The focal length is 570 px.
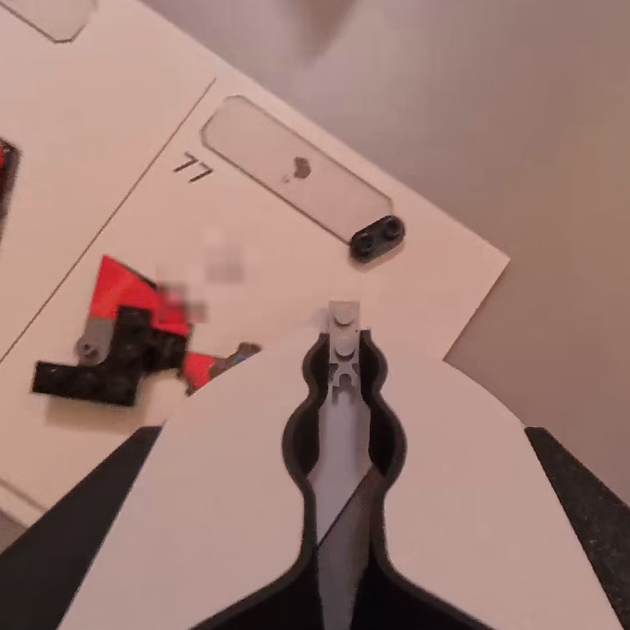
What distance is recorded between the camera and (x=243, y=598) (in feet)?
0.214

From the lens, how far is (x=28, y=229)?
155mm

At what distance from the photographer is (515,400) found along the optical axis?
14.8 centimetres

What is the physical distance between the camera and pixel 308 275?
0.154 m

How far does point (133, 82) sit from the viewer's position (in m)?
0.163

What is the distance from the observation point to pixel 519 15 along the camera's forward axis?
0.168 meters

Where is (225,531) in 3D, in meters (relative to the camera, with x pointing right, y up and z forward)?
(-0.012, -0.029, 0.075)

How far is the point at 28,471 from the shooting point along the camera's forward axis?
14.4 cm

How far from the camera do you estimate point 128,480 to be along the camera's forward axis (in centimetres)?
8.4

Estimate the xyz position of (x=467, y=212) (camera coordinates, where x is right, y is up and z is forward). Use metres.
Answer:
(0.043, 0.027, 0.157)

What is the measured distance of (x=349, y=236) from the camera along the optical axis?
156 millimetres
